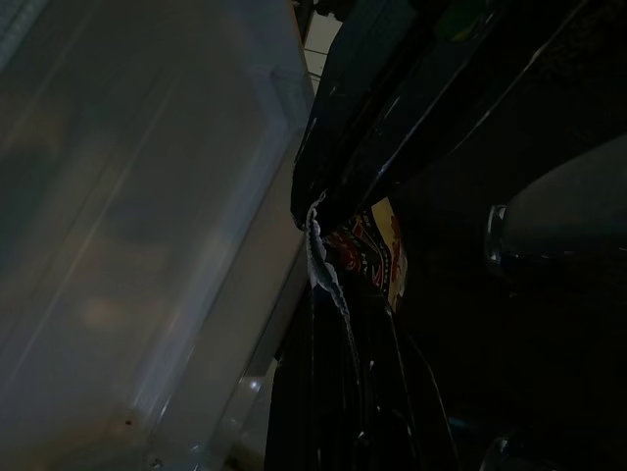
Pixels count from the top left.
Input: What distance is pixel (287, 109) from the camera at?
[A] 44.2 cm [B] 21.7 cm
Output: A
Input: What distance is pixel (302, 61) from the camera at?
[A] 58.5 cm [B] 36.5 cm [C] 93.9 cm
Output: B
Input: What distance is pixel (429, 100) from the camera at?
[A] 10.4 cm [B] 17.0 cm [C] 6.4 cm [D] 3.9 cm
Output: C
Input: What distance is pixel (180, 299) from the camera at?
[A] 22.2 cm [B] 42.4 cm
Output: B
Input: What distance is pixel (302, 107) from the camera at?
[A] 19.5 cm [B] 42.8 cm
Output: B
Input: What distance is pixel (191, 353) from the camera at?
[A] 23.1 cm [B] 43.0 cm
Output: B
